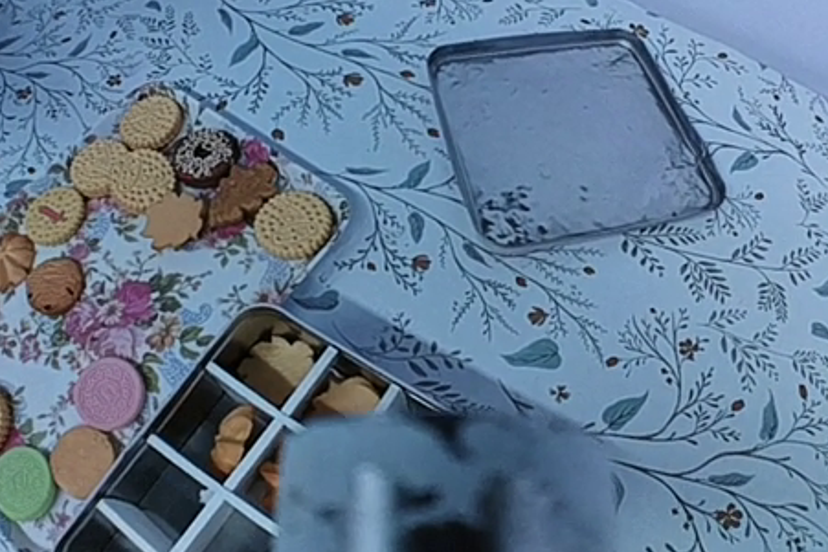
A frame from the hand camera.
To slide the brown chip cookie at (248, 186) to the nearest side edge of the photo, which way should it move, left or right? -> left
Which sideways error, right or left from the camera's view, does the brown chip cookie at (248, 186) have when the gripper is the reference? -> left
